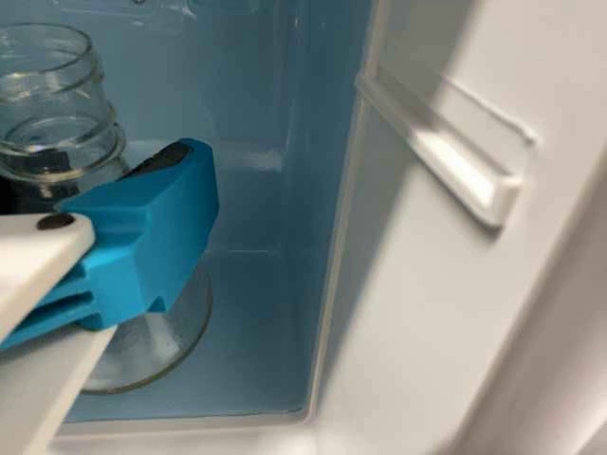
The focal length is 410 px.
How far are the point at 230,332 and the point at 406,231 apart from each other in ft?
0.556

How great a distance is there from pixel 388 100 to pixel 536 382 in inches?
2.61

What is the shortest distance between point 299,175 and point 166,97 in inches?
3.48

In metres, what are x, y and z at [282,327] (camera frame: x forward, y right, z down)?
(0.242, -0.010, 0.058)

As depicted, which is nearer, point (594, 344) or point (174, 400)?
point (594, 344)

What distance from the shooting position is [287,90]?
0.241 meters

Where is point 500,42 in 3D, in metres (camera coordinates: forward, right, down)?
(0.061, 0.029, -0.027)

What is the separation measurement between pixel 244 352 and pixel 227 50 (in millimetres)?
166

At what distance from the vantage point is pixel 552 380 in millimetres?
63

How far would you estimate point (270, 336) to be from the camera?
0.236 meters

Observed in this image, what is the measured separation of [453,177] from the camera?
0.068 m

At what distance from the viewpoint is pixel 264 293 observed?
26.5 cm

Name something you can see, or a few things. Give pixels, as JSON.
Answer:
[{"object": "flask", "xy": [57, 105]}]

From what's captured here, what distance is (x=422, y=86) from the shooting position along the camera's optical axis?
84 millimetres

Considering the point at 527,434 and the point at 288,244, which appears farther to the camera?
the point at 288,244

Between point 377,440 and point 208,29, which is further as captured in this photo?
point 208,29

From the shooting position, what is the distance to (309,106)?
7.93 inches

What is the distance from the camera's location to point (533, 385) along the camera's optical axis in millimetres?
64
